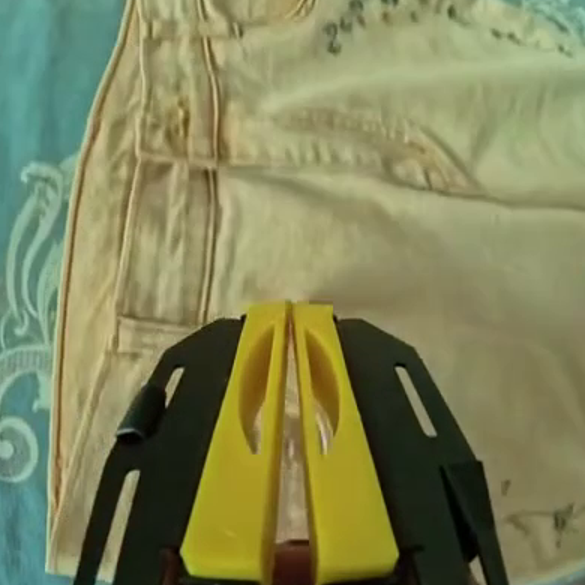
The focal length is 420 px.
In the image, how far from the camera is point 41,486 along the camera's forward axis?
7.05 inches

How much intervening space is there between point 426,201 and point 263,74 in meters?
0.141

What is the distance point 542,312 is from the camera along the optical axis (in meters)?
0.277

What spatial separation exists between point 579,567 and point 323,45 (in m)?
0.432

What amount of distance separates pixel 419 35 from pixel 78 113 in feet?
0.935

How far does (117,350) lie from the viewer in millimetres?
204

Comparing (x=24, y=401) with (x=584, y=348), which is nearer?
(x=24, y=401)

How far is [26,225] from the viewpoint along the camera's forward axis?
0.214 m

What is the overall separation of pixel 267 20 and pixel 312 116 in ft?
0.321

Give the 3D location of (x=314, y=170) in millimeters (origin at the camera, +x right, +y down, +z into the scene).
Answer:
(13, -76, 257)

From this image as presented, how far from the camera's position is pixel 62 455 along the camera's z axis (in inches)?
7.27

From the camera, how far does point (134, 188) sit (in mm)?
229

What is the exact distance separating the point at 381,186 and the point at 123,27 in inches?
8.65

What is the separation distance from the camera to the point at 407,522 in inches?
2.53

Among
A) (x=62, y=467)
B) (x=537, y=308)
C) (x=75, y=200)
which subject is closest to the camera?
(x=62, y=467)

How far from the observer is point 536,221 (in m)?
0.296

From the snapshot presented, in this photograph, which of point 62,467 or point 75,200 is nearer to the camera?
point 62,467

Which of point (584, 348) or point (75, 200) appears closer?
point (75, 200)

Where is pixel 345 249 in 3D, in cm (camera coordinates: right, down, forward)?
(3.1, -2.6, 24.7)

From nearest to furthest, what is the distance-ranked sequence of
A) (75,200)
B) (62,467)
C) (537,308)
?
(62,467) → (75,200) → (537,308)

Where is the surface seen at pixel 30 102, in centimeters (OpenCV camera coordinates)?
(-17.3, -12.9, 23.5)

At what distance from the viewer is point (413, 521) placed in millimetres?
64

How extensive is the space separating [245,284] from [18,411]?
0.140m
